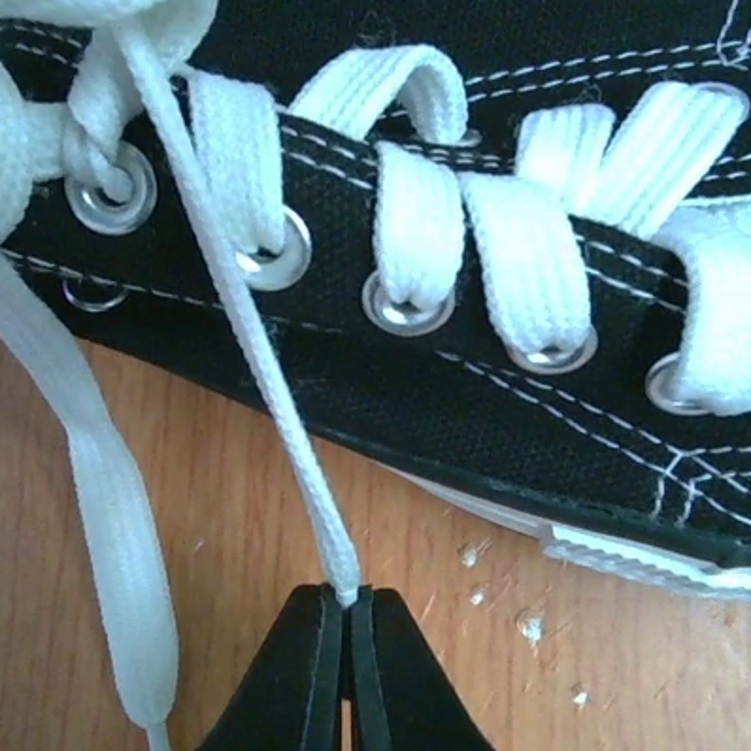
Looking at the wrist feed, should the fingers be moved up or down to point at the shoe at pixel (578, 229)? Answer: Up.
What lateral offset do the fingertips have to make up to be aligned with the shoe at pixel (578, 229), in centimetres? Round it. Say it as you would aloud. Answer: Two centimetres right.
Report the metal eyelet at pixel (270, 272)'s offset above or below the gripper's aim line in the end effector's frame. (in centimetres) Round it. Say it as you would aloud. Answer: Five centimetres up.
